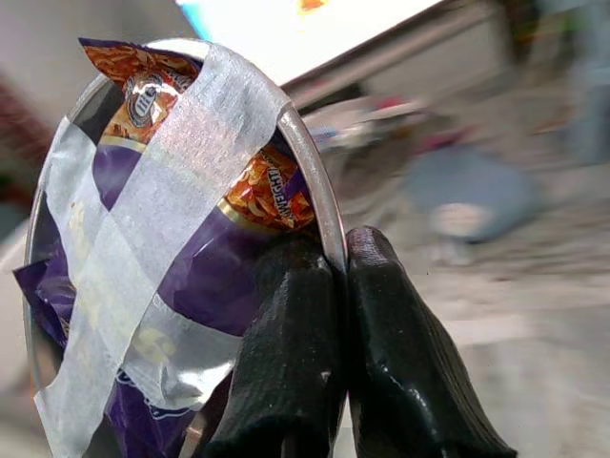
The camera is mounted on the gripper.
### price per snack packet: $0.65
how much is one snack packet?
$0.65

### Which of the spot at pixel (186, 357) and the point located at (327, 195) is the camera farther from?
Probably the spot at pixel (186, 357).

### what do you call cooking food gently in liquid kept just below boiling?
simmering

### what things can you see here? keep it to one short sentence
a metal-rimmed container, purple and orange snack packets, whitish tape, black gripper fingers and a blurry bluish-grey object.

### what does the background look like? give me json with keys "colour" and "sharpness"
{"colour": "mostly pale grey", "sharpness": "blurry"}

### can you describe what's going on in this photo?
a black gripper is holding a round metal-rimmed container with shiny purple and orange snack packets in it, held in by strips of whitish tape crossing over the top. the background is blurry, with a pale surface and a bluish-grey object off to the right.

